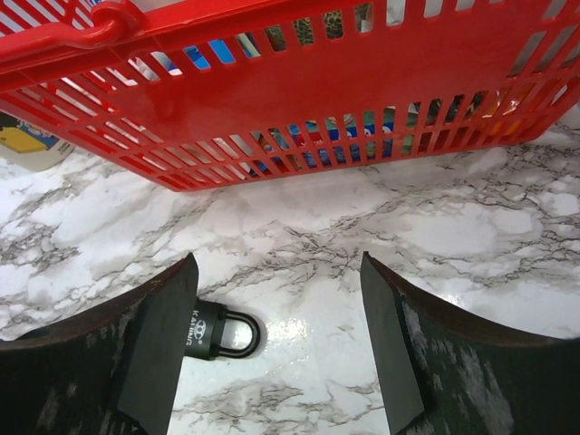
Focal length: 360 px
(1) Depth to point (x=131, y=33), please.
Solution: The camera is 16.4 centimeters from point (x=131, y=33).
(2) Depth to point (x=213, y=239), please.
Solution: The camera is 38.4 centimeters from point (x=213, y=239).
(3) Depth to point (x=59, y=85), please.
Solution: The camera is 21.1 centimeters from point (x=59, y=85).
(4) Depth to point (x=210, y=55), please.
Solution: The camera is 19.7 centimeters from point (x=210, y=55).
